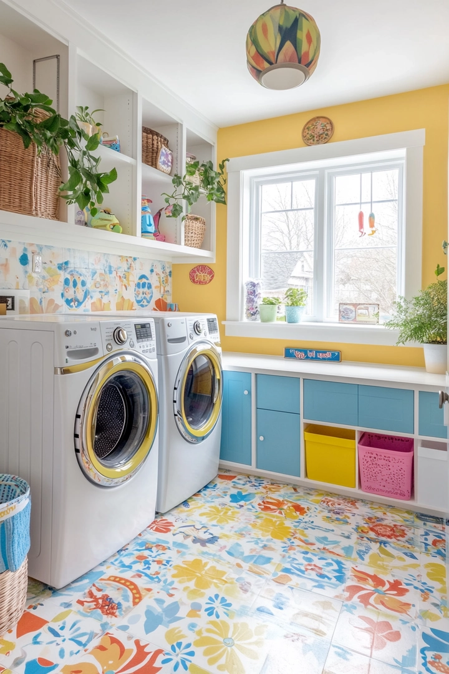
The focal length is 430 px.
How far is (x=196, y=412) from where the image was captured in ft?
8.44

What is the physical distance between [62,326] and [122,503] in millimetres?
881

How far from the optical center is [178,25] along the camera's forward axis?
2.14 metres

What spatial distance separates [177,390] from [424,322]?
4.90 feet

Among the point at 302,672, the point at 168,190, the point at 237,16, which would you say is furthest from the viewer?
the point at 168,190

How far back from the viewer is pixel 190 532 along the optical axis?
219 cm

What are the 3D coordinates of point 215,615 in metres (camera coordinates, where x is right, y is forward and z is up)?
(-0.03, 1.61, -1.04)

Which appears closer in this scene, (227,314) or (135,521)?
(135,521)

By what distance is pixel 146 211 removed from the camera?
9.32 feet

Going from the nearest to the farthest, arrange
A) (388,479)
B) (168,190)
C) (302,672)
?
(302,672)
(388,479)
(168,190)

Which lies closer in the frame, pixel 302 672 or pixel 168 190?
pixel 302 672

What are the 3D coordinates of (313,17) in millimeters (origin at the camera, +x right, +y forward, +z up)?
(427, 2055, 1520)

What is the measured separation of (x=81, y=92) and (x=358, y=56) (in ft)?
5.13

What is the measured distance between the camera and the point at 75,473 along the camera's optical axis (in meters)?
1.71

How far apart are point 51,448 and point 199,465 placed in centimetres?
109

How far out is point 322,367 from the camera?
2.78 metres

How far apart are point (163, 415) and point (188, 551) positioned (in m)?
0.66

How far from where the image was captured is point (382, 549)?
6.73 feet

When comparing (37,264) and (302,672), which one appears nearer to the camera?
(302,672)

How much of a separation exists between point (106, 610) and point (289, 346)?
2075mm

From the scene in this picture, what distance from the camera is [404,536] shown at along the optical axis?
217 centimetres

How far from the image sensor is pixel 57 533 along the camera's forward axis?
1.70 meters

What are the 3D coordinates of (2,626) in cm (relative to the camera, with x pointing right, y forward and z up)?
(-77, 149, -100)
